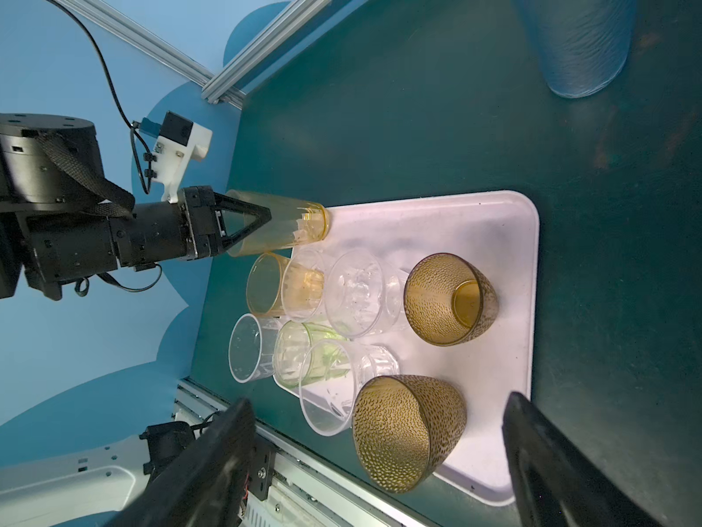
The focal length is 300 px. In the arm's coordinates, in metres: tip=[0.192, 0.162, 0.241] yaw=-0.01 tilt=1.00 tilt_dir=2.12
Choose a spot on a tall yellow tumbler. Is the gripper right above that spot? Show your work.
Tall yellow tumbler: at (285, 228)
Spot straight below the gripper: (532, 369)
Offset right in the picture ≈ -0.268 m
Offset up in the picture ≈ 0.167 m
Picture right, in the arm's axes = (cos(yaw), sin(yaw)) = (cos(-0.01), sin(-0.01)) = (1.000, -0.010)
Picture up, in the arm's axes = (-sin(yaw), cos(yaw)) = (0.010, 1.000)
Move = offset right × picture right + offset up × picture up = -0.268 × (1.000, -0.010) + 0.167 × (0.010, 1.000) = (-0.266, 0.170) m
New position = tip + move = (0.192, 0.162) + (-0.266, 0.170) = (-0.074, 0.332) m
Length of the move = √((-0.266)² + 0.170²) = 0.316 m
Lined up (within 0.02 m)? 0.316 ≥ 0.02, so no
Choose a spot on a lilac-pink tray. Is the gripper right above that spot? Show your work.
Lilac-pink tray: at (472, 219)
Spot straight below the gripper: (532, 369)
Offset right in the picture ≈ -0.039 m
Offset up in the picture ≈ 0.147 m
Picture right, in the arm's axes = (cos(yaw), sin(yaw)) = (cos(-0.01), sin(-0.01)) = (1.000, -0.010)
Picture up, in the arm's axes = (-sin(yaw), cos(yaw)) = (0.010, 1.000)
Move = offset right × picture right + offset up × picture up = -0.039 × (1.000, -0.010) + 0.147 × (0.010, 1.000) = (-0.038, 0.147) m
New position = tip + move = (0.192, 0.162) + (-0.038, 0.147) = (0.154, 0.309) m
Length of the move = √((-0.038)² + 0.147²) = 0.152 m
Lined up (within 0.02 m)? 0.152 ≥ 0.02, so no
